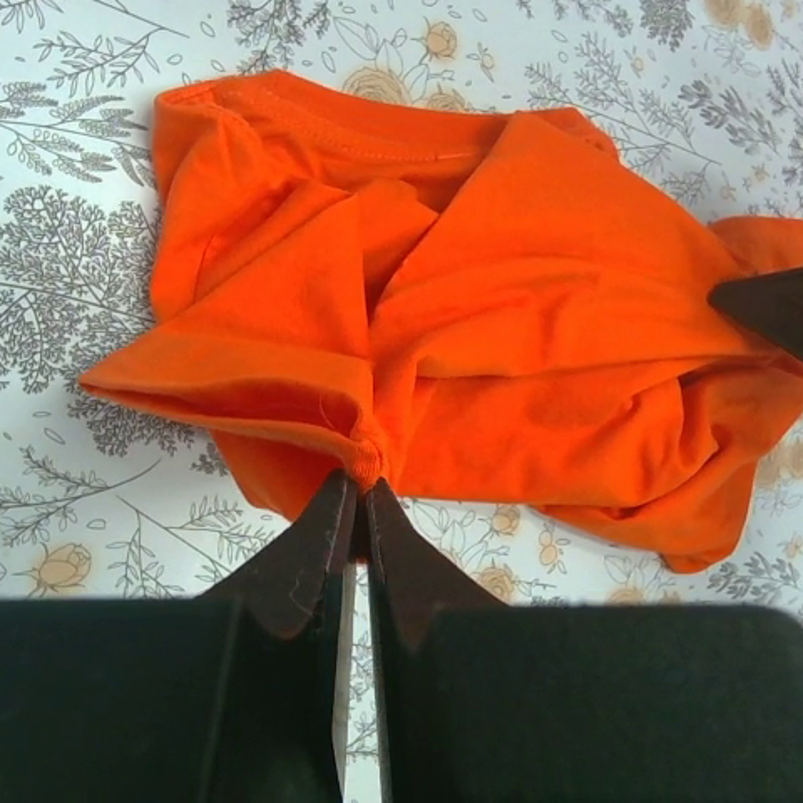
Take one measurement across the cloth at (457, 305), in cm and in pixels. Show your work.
True size ≈ 19.1 cm
Edges: (431, 495), (484, 114)
Size in pixels = √((484 - 431)² + (495 - 114)²) = 385 px
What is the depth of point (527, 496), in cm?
33.6
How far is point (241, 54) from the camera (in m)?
0.28
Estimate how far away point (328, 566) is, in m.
0.09
